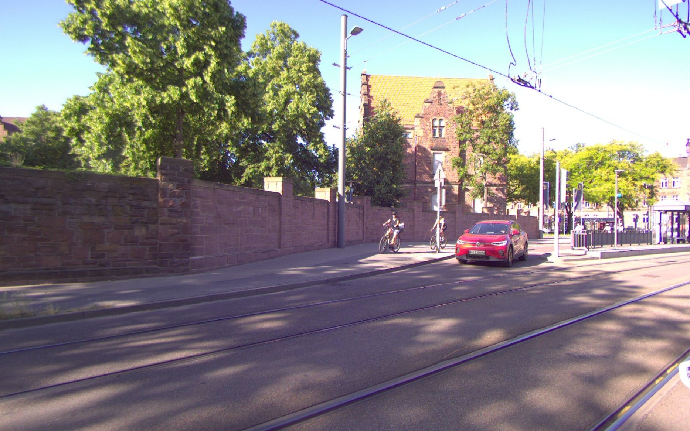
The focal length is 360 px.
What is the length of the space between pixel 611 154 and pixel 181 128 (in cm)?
5766

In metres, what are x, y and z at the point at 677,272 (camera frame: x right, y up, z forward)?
(10.29, -1.71, 11.27)

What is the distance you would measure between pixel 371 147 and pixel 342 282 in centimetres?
1810

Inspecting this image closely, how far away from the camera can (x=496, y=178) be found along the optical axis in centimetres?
4459

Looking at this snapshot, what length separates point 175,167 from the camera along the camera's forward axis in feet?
29.3

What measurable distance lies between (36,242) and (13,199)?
0.91 metres

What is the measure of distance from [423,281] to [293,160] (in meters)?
25.5

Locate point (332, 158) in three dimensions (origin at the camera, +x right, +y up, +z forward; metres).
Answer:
(-1.26, 5.35, 35.76)

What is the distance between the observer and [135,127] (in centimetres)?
1494

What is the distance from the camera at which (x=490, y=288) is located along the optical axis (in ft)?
27.5

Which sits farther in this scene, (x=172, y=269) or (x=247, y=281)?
(x=172, y=269)

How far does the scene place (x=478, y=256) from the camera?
13.2 m

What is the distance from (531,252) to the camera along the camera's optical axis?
16.9 m

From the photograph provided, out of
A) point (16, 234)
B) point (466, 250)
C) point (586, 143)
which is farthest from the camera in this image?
point (586, 143)

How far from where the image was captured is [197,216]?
30.7 feet

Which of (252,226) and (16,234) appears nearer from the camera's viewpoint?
(16,234)

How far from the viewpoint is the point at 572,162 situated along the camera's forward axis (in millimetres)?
51715

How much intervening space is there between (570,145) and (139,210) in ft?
210

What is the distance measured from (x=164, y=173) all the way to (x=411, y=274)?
6.93 meters

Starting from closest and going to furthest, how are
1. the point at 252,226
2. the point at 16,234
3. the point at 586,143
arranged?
the point at 16,234 → the point at 252,226 → the point at 586,143

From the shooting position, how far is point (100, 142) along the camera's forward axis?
47.8 ft

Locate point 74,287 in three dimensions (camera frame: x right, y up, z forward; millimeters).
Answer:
(-5294, -1349, 7095)

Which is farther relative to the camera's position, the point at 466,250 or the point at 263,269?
the point at 466,250
